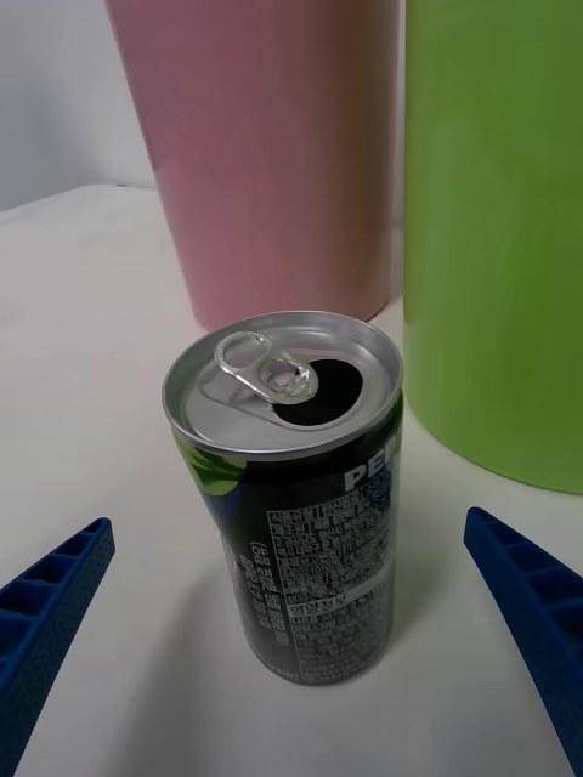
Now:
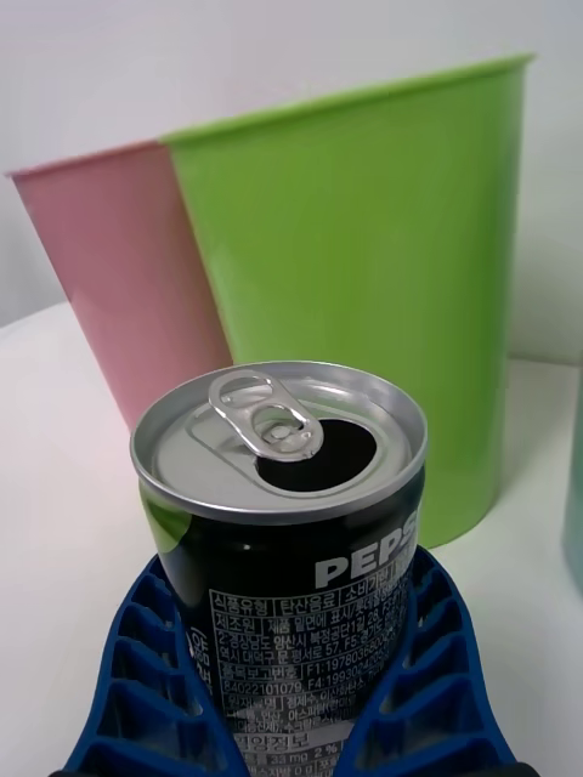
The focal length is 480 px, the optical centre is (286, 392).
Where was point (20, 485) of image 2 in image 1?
[53, 366]
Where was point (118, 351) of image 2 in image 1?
[204, 191]
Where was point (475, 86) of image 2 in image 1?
out of view
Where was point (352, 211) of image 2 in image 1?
out of view
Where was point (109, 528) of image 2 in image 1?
hidden
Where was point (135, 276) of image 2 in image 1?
[253, 64]
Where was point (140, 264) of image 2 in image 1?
[264, 43]
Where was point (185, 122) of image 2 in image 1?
out of view
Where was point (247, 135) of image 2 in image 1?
out of view
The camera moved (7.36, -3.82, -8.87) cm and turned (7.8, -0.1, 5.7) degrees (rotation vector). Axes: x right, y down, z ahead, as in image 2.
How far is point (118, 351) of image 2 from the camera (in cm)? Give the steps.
Match in image 1: (204, 191)
Lens distortion: small
Corrected for the turn = (204, 191) rotated by (-7.8, 0.1, -5.7) degrees = (193, 273)
Disparity in y = 273 − 351 = -78 px
Pixels from centre = 273 − 392 = -119 px
Depth = (focal length × move down − pixels from centre × move ahead) ÷ disparity = (480 × (-3.82) − (-119) × (-8.87)) ÷ (-78) = (-1833.6 − 1055.53) ÷ (-78) = -2889.13 ÷ (-78) = 37.0 cm
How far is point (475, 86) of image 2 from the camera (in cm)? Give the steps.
Match in image 1: out of view, so can't triangulate
Depth ≈ 16.6 cm
